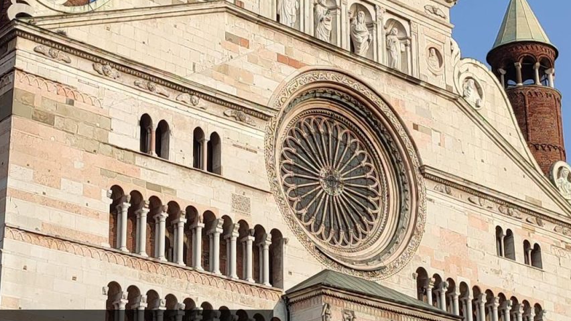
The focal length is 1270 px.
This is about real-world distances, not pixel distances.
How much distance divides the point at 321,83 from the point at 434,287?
6358 millimetres

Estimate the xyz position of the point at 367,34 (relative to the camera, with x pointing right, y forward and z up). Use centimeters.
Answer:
(233, 3604, 357)

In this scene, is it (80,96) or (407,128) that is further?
(407,128)

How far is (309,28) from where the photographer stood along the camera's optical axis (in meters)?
34.4

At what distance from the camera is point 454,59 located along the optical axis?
126ft

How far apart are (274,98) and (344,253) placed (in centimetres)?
441

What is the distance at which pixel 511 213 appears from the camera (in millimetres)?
37628

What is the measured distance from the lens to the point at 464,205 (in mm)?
36236

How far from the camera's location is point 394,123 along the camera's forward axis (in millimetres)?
35362

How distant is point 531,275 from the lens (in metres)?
37.3

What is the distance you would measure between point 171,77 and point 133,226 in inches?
151

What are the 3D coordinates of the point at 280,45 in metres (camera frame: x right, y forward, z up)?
(-0.13, 33.24, 3.01)

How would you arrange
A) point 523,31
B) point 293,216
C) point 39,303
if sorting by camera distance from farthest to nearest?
point 523,31 > point 293,216 > point 39,303

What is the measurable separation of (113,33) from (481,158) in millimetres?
13182

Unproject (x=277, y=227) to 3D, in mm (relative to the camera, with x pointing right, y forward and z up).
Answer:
(-205, 31100, -1640)

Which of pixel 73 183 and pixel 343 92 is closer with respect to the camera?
pixel 73 183

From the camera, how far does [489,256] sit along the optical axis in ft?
119

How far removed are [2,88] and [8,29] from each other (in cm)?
126

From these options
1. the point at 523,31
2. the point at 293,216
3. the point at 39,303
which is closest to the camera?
the point at 39,303

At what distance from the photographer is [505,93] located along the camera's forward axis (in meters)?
40.1

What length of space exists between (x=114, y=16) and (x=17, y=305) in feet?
24.7

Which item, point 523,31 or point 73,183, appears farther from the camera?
point 523,31

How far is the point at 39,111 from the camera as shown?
27220 millimetres
